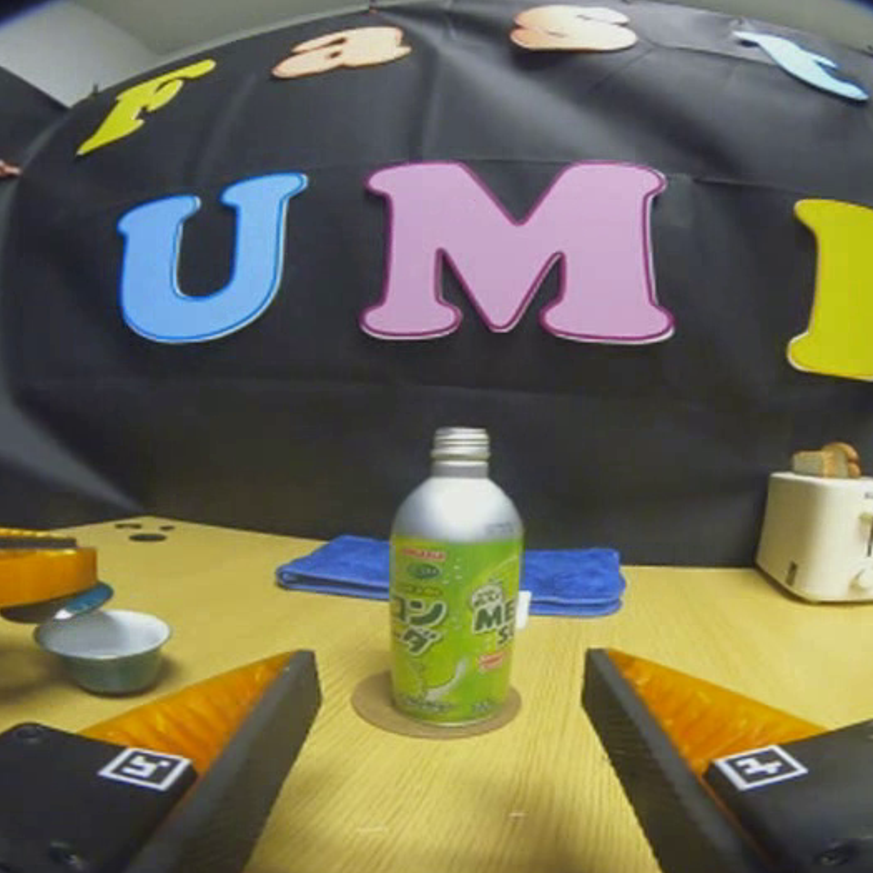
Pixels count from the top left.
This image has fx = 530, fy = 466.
<question>Can the hand, opened 13 cm, get around the green label? Answer in JSON.</question>
<answer>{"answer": true}</answer>
<question>Distance of the blue towel from the lens, in centimeters? Answer in JSON.</question>
<answer>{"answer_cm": 49.7}</answer>
